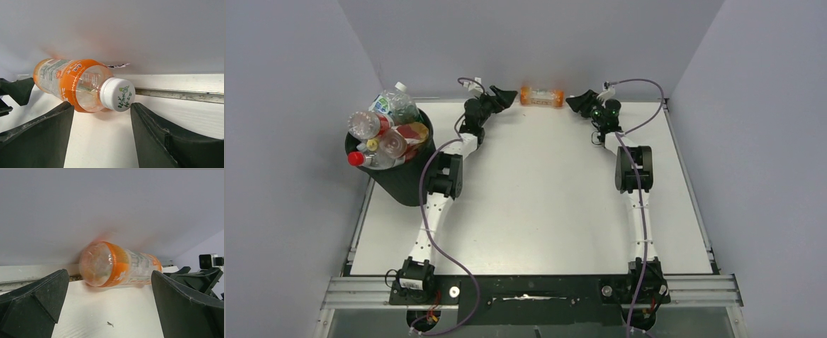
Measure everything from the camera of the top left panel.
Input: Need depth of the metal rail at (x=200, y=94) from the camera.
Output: about 5.9 inches
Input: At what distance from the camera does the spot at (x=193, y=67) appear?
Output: about 6.2 inches
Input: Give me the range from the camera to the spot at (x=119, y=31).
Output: about 6.1 inches
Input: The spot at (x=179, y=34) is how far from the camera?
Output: about 5.1 inches
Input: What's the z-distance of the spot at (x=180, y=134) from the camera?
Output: about 3.0 inches
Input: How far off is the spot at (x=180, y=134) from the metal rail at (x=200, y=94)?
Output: about 3.5 inches
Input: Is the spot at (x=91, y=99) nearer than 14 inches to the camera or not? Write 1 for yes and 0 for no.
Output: 1
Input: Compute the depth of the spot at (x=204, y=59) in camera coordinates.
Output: about 5.6 inches
